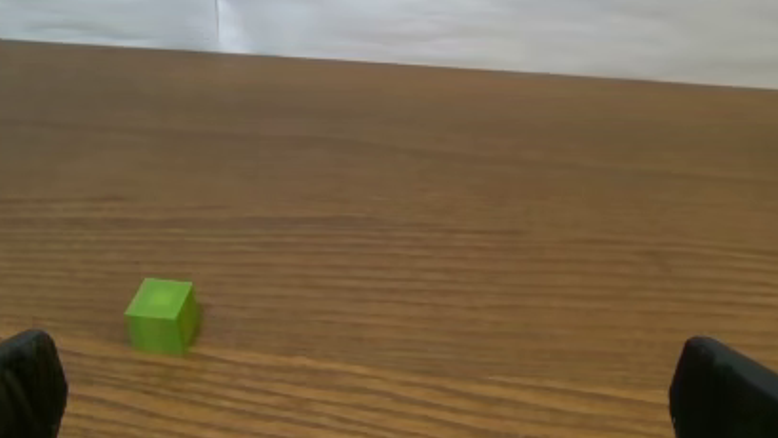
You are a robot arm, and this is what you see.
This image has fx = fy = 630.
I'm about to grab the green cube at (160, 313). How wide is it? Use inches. My estimate is 1.4 inches.
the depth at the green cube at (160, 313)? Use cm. Maybe 30.8 centimeters.
